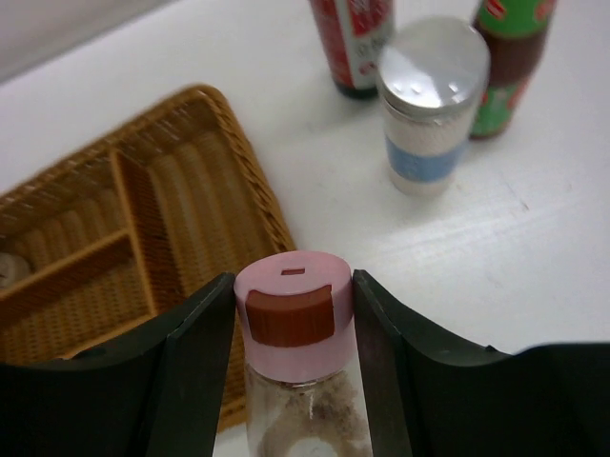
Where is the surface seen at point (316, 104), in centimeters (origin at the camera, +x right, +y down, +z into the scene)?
(1.1, -13.1, 38.5)

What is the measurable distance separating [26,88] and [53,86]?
0.159 feet

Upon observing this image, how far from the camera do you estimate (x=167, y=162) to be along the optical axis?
405 mm

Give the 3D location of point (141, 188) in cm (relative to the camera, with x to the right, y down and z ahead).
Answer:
(-16.6, -4.3, 37.6)

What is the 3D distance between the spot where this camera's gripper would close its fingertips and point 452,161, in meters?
0.178

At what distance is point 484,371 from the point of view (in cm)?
4.1

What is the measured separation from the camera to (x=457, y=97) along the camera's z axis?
0.649ft

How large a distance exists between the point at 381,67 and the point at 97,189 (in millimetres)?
342

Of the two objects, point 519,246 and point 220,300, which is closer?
point 220,300

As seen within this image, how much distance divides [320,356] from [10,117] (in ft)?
1.911

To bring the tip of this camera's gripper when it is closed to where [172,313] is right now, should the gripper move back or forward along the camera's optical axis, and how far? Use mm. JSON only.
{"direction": "back", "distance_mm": 49}

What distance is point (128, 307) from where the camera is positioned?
377mm

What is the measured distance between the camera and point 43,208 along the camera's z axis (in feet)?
1.334

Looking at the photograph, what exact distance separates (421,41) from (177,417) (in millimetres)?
215

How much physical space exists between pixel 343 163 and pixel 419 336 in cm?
29.3

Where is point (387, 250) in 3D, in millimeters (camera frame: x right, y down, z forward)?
(71, 17, 331)

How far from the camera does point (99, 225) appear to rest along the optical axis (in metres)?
0.410

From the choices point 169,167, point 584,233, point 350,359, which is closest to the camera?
point 350,359

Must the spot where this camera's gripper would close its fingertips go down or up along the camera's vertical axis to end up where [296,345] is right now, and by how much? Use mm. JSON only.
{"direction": "down", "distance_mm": 20}

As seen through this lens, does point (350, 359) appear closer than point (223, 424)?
Yes

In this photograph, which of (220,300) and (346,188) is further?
(346,188)

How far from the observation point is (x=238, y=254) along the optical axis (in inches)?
14.09

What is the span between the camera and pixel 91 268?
0.368 m

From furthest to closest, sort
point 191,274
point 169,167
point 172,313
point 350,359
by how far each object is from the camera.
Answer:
point 169,167
point 191,274
point 350,359
point 172,313

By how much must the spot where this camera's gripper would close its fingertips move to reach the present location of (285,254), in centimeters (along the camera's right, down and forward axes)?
(-0.4, -1.0, 0.7)

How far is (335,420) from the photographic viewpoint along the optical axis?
5.81 inches

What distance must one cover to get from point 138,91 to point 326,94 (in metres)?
0.236
